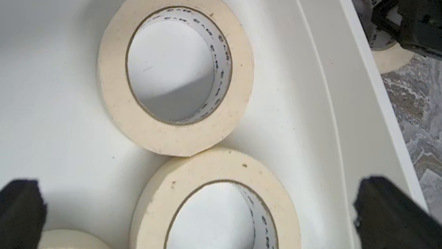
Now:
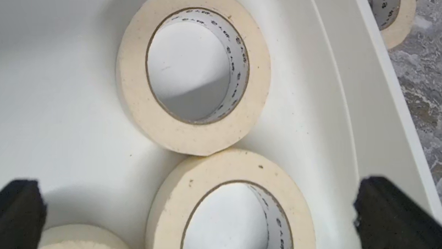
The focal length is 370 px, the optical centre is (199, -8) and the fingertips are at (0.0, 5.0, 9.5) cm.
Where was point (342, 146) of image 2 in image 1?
[328, 143]
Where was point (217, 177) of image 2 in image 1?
[201, 177]
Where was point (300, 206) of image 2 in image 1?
[285, 204]
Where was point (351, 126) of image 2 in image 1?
[335, 123]
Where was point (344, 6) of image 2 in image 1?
[327, 3]
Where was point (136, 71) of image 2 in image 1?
[116, 73]
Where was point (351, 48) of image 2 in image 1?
[334, 45]
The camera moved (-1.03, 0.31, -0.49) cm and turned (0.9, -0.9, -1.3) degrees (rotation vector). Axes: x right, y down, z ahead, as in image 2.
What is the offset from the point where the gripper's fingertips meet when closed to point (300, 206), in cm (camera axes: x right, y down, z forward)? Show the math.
In image 1: (285, 204)
Lens distortion: small
Without the rotation = (285, 204) rotated by (-0.9, 0.9, 1.3) degrees = (287, 215)
Shift in x = 287 - 300 = -13 px
Pixels from centre = 287 - 199 = 88 px
Depth = (focal length * move right - pixels from centre * move ahead) / shift = (370 * (-1.03) - 88 * (-0.49)) / (-13) = (-381.1 - (-43.12)) / (-13) = -337.98 / (-13) = 26.0 cm
Right of the camera ≈ 7.1 cm
Down from the camera ≈ 14.1 cm
From the fingertips = (right, down, depth) - fingertips = (7.1, 14.1, 26.0) - (0.0, 5.0, 9.5) = (7.1, 9.1, 16.5) cm
Between the fingers? no
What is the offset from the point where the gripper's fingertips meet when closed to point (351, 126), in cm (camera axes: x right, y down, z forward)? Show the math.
In image 1: (335, 123)
Lens distortion: small, but non-square pixels can throw off triangulation
Depth by eye ≈ 28.9 cm
Right of the camera ≈ 11.8 cm
Down from the camera ≈ 9.8 cm
From the fingertips = (right, down, depth) - fingertips = (11.8, 9.8, 28.9) - (0.0, 5.0, 9.5) = (11.8, 4.8, 19.4) cm
Between the fingers? no
